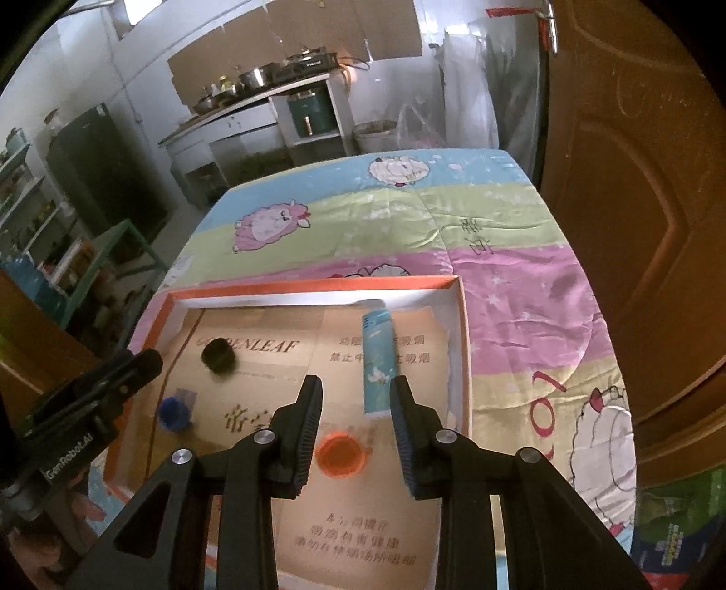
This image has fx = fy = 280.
The distance from the camera to the orange cap seen at (340,454) is 154 millimetres.
The tube seen at (378,363) has a depth from the camera of 184 millimetres.
The tube seen at (378,363) is approximately 24 millimetres in width.
The actual distance between the tube seen at (378,363) and the box seen at (463,345) is close to 57 millimetres.
